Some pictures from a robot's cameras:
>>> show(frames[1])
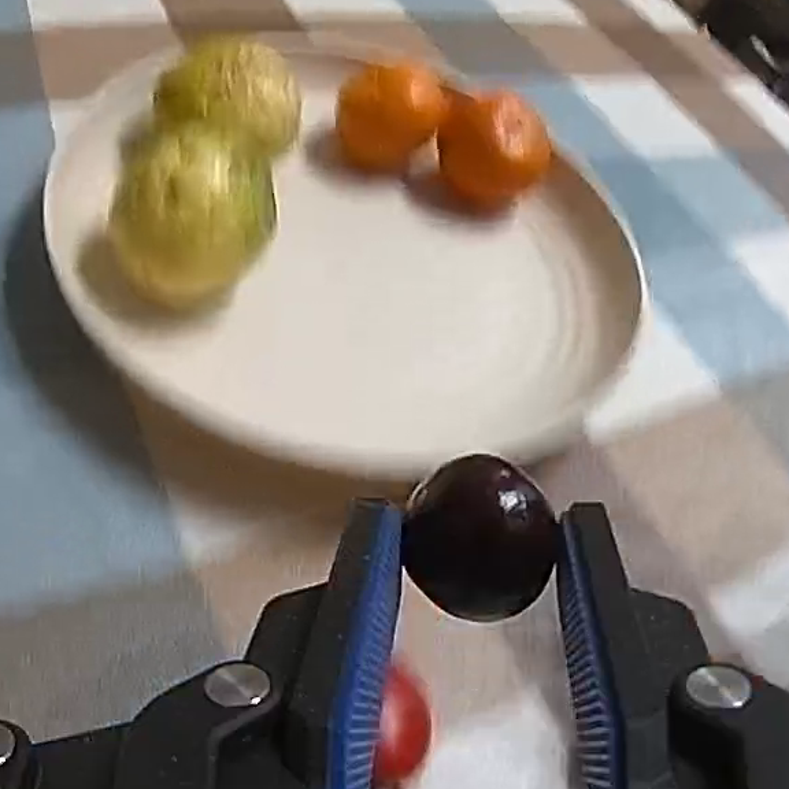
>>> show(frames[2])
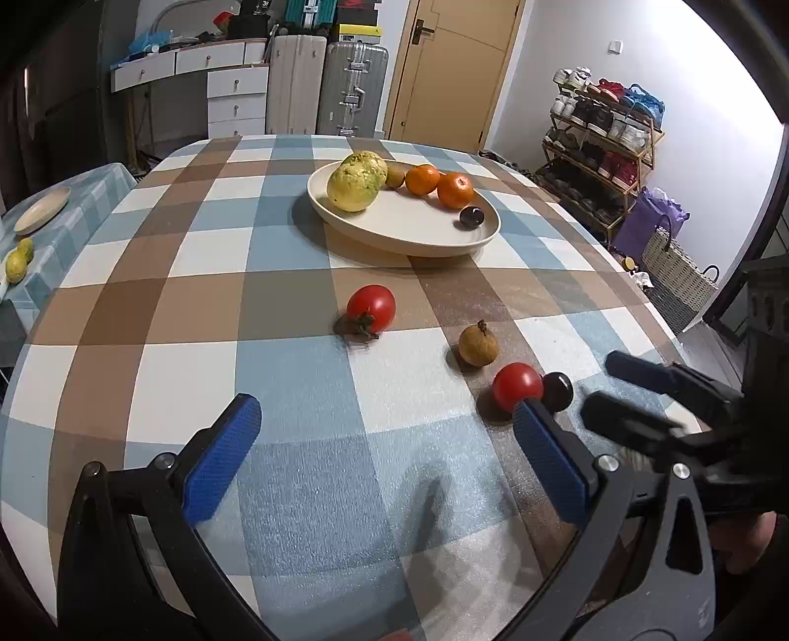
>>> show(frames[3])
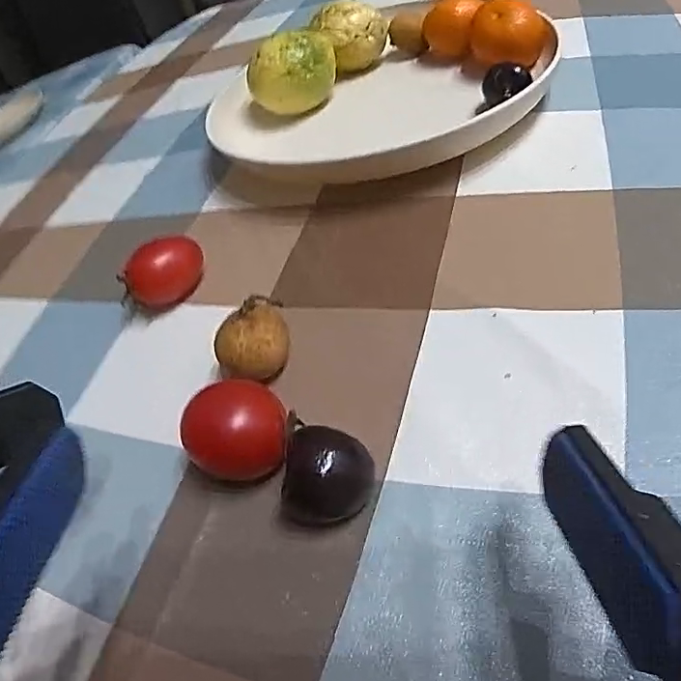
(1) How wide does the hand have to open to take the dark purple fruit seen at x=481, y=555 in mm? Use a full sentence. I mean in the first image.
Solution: The dark purple fruit seen at x=481, y=555 is roughly 24 millimetres across.
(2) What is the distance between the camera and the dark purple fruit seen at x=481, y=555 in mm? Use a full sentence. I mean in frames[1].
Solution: The dark purple fruit seen at x=481, y=555 sits 116 millimetres from the camera.
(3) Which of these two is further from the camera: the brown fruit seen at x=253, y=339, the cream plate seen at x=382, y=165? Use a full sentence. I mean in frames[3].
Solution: Of the two, the brown fruit seen at x=253, y=339 and the cream plate seen at x=382, y=165, the farther is the cream plate.
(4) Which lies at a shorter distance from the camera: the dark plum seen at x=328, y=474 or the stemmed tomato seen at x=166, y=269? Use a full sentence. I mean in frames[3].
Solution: Of the two, the dark plum seen at x=328, y=474 and the stemmed tomato seen at x=166, y=269, the one nearest the camera is the dark plum.
